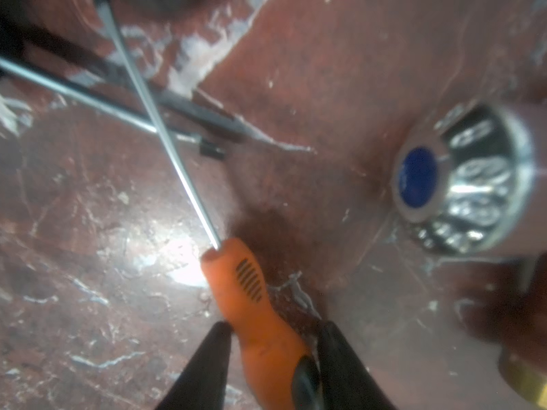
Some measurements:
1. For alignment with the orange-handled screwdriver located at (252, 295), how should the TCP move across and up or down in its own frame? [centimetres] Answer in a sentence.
For a straight-on approach to the orange-handled screwdriver located at (252, 295), shift the end effector 0.8 centimetres left and 2.5 centimetres up.
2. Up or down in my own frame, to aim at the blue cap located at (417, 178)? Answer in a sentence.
To aim directly at the blue cap located at (417, 178), the end effector must shift, in its own camera frame, up.
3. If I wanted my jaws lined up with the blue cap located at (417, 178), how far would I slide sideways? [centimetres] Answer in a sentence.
For the fingers to line up with the blue cap located at (417, 178), the hand should shift 3.8 centimetres right.
